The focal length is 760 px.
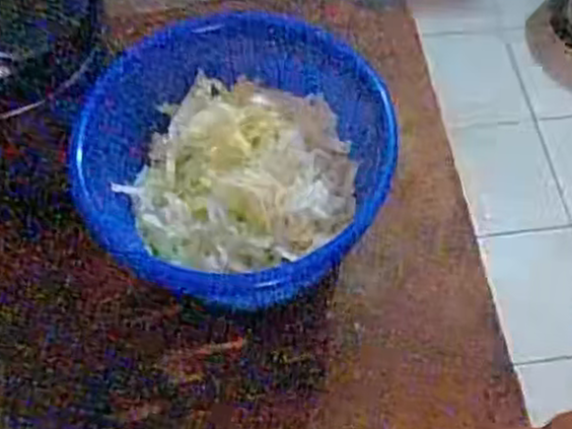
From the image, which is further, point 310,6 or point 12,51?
point 310,6

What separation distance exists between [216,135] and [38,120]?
166mm

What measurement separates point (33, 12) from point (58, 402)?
344 millimetres

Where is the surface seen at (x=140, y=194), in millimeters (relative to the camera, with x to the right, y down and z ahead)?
(-133, -17, 709)

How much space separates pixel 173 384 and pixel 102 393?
2.51 inches

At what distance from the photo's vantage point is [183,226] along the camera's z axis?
2.327 feet

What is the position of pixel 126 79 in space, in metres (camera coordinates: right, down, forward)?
(-0.147, -0.124, 0.724)

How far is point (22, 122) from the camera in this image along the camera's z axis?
728 mm

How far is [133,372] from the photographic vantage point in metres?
0.70

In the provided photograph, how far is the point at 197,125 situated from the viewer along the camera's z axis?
72.1 cm

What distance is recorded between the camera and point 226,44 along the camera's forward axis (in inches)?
28.15

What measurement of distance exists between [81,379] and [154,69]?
29.2 centimetres

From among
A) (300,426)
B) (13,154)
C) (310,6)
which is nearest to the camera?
(300,426)

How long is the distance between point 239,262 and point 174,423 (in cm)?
15.6

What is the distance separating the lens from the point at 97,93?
726 millimetres

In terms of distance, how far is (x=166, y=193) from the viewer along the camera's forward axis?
71.8 centimetres

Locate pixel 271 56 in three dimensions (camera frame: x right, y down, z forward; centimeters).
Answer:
(-1.3, -14.5, 71.9)

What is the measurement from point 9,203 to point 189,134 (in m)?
0.18

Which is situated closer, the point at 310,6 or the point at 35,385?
the point at 35,385

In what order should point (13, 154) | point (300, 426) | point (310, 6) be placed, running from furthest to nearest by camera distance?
point (310, 6) → point (13, 154) → point (300, 426)

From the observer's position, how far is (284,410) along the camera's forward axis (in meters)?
0.68

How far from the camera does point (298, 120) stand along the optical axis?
0.74 metres
